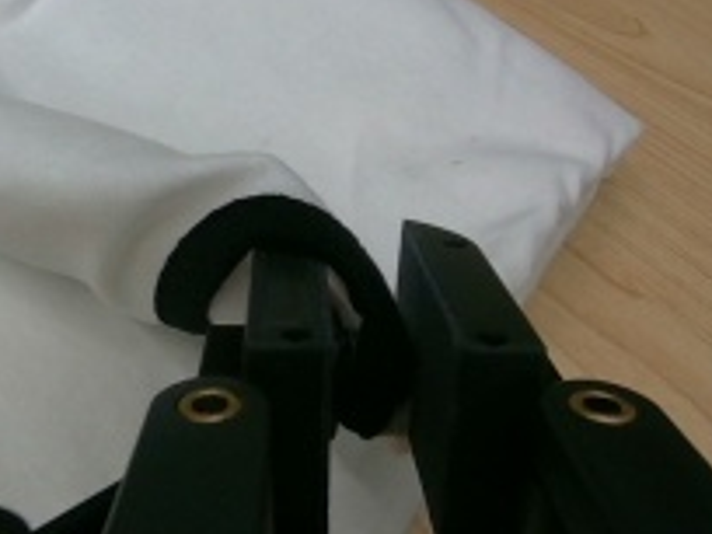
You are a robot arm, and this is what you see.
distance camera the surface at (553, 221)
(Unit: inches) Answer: 6.8 inches
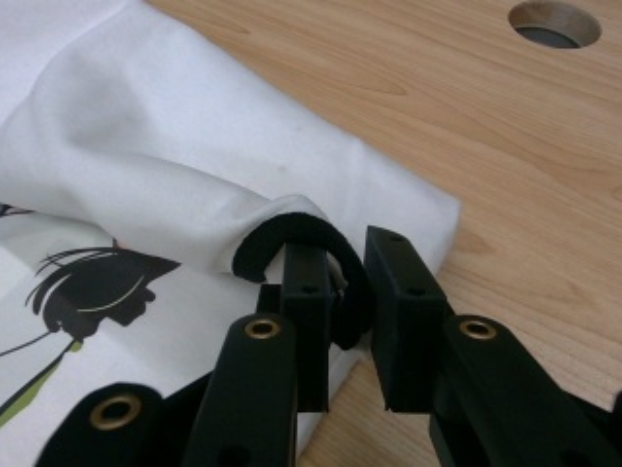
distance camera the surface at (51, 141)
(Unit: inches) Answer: 5.5 inches
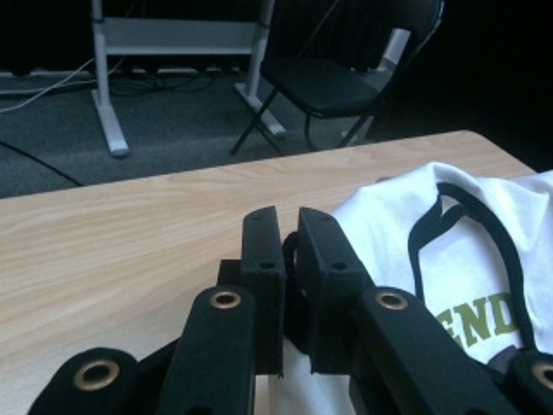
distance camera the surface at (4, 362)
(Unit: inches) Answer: 7.9 inches
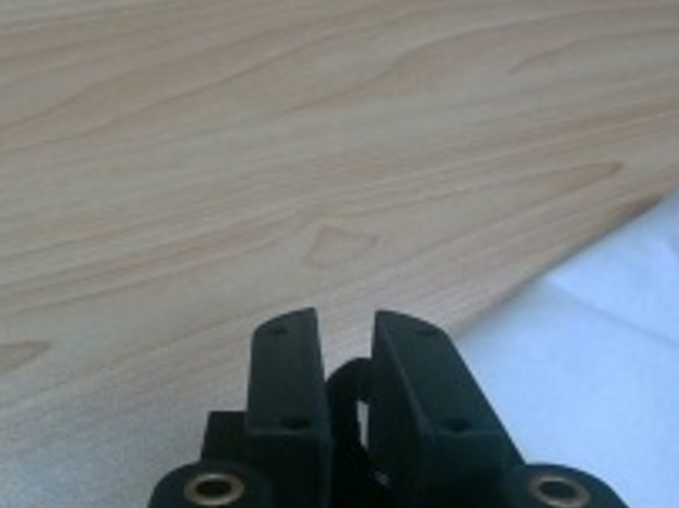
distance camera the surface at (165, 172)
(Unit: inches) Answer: 7.2 inches
